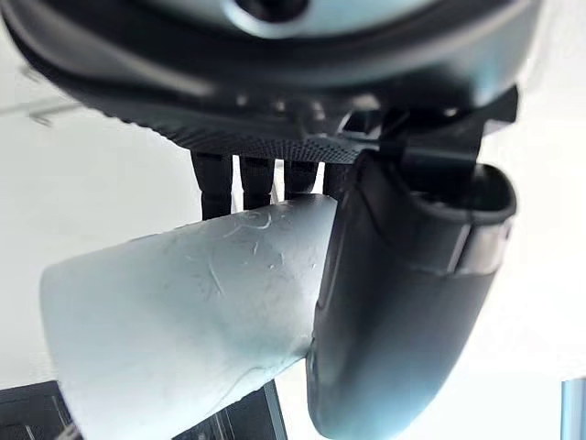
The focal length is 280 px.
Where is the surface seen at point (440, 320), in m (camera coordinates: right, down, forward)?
(0.024, 0.016, 0.049)

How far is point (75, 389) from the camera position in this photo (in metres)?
0.065

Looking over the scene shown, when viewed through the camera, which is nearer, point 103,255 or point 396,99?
point 396,99

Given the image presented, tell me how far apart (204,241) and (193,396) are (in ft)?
0.146

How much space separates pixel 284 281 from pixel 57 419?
0.625 m

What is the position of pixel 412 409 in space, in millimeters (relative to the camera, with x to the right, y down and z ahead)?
(24, 39, 61)

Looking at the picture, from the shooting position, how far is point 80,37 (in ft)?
0.140

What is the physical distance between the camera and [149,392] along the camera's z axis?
7.0 cm

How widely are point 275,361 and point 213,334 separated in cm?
2.1

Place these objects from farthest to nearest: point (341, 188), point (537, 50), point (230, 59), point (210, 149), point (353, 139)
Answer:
point (537, 50) → point (341, 188) → point (210, 149) → point (353, 139) → point (230, 59)

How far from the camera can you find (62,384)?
0.212 feet

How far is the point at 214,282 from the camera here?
0.085 metres

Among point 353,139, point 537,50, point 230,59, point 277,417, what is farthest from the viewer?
point 277,417

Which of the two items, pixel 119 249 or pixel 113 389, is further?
pixel 119 249

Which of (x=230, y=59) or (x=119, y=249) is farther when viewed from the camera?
(x=119, y=249)

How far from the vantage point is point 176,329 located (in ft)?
0.250

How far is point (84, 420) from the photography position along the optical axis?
0.064 m

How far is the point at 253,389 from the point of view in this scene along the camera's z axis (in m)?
0.088

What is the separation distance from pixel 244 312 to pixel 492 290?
0.522m

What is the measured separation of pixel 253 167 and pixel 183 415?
8.7 centimetres

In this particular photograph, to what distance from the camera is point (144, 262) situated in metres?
0.084

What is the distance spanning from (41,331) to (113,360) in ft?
1.774

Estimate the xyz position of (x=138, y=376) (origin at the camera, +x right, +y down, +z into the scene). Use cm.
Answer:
(-4.2, 3.7, 7.0)
